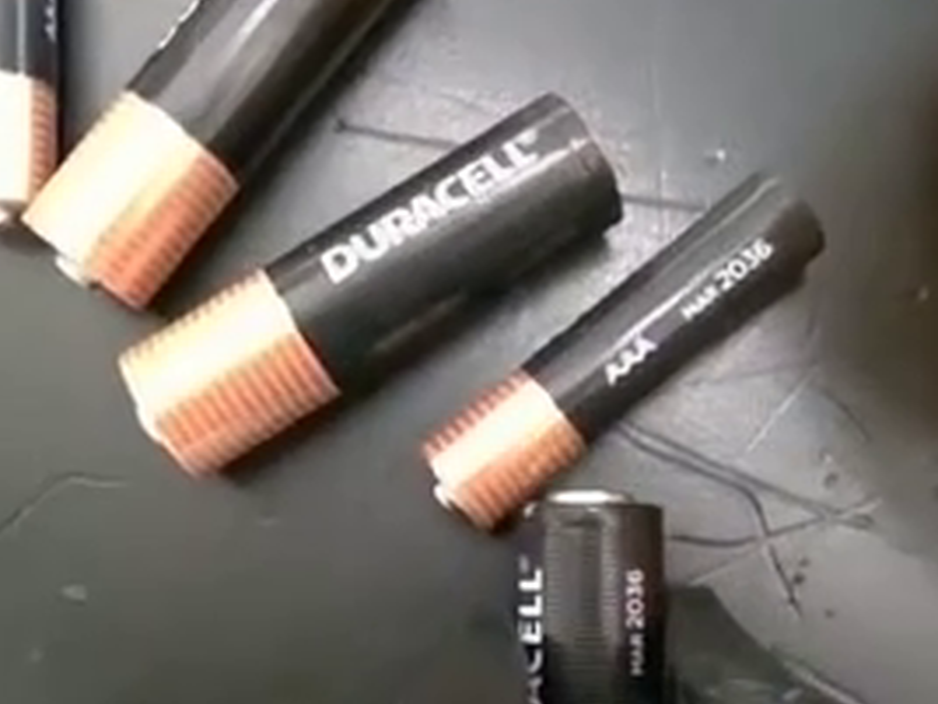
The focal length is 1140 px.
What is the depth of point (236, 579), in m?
0.12
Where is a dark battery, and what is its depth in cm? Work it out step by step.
Pixel: (299, 337)
Edge pixels: (149, 428), (600, 152)
Apparent size = sqrt((600 - 149)**2 + (428 - 152)**2) = 529 px
Physical size ~ 5.1 cm
Depth = focal length * physical size / apparent size = 1140 * 5.1 / 529 = 11.0 cm
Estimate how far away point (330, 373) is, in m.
0.11
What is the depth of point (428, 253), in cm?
10.7
